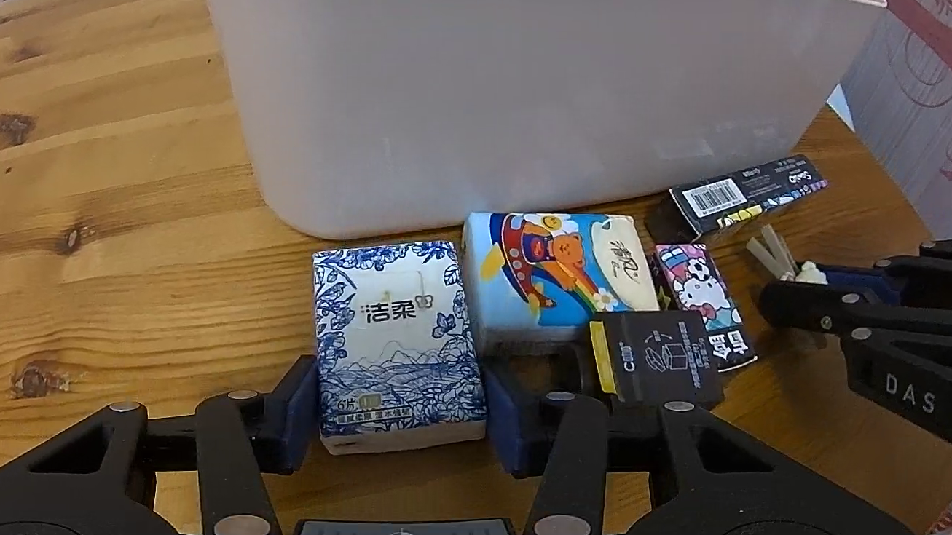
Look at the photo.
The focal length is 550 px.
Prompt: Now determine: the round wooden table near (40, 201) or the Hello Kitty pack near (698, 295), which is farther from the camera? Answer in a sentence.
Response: Of the round wooden table near (40, 201) and the Hello Kitty pack near (698, 295), the camera is farther from the round wooden table.

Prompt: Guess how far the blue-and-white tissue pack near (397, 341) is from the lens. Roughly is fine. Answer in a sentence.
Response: Along the camera's viewing axis, the blue-and-white tissue pack near (397, 341) is 15 cm out.

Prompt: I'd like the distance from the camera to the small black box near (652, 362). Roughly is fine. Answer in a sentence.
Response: The small black box near (652, 362) has a depth from the camera of 14 cm.

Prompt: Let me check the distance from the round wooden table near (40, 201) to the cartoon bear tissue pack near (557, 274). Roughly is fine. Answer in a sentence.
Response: The estimated distance from the cartoon bear tissue pack near (557, 274) to the round wooden table near (40, 201) is 22 cm.

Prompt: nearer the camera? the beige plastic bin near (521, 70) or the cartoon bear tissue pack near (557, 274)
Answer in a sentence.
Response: Between the beige plastic bin near (521, 70) and the cartoon bear tissue pack near (557, 274), the one that comes first in depth is the beige plastic bin.

